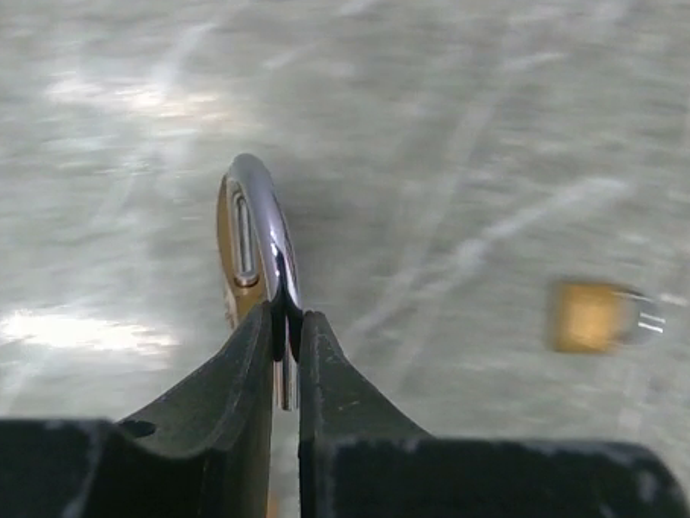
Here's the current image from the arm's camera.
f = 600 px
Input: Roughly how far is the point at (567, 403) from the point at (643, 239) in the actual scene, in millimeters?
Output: 96 mm.
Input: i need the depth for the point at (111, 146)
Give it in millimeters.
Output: 262 mm.
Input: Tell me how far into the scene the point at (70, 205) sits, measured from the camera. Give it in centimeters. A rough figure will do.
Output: 26 cm.
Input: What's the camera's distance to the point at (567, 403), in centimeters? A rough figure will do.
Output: 33 cm.
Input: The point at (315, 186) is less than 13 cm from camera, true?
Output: No.
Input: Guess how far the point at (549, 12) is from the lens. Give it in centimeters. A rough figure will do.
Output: 29 cm.
